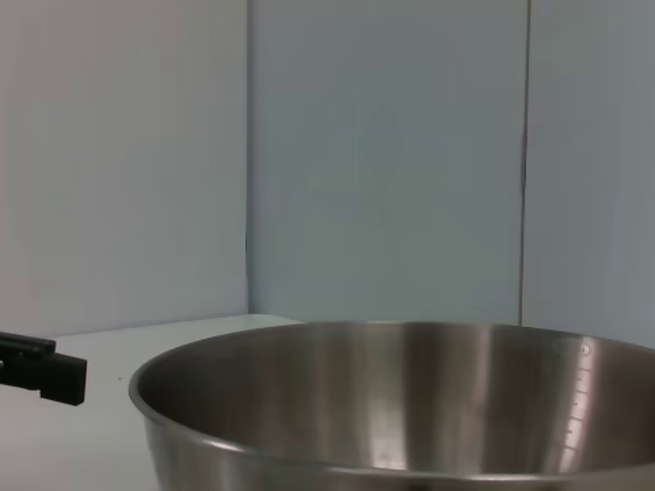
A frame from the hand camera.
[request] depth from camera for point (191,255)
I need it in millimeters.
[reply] 978
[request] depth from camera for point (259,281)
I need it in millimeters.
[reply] 1037
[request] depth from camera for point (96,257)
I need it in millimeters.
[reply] 901
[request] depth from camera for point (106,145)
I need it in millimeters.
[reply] 894
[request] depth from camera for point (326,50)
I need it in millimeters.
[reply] 903
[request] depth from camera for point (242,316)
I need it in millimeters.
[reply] 1025
